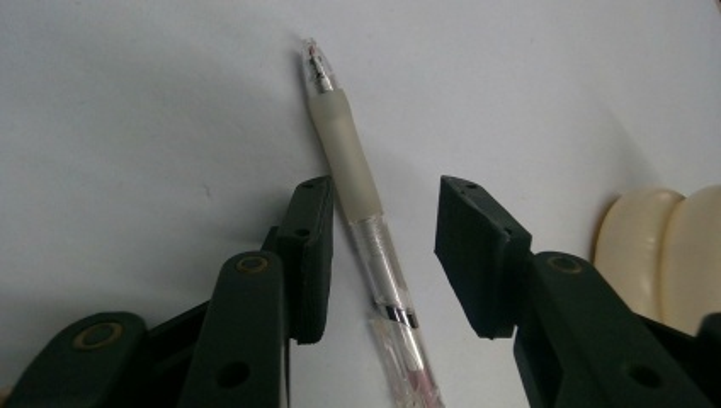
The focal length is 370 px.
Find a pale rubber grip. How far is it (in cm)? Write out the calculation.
Position in the image: (361, 211)
Edge pixels: (324, 94), (366, 217)
Size in pixels = sqrt((366 - 324)**2 + (217 - 94)**2) = 130 px
Actual size ~ 3.8 cm
Depth = focal length * actual size / size in pixels = 370 * 3.8 / 130 = 10.8 cm
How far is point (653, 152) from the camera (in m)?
0.28
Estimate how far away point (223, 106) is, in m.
0.10
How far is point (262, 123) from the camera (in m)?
0.10
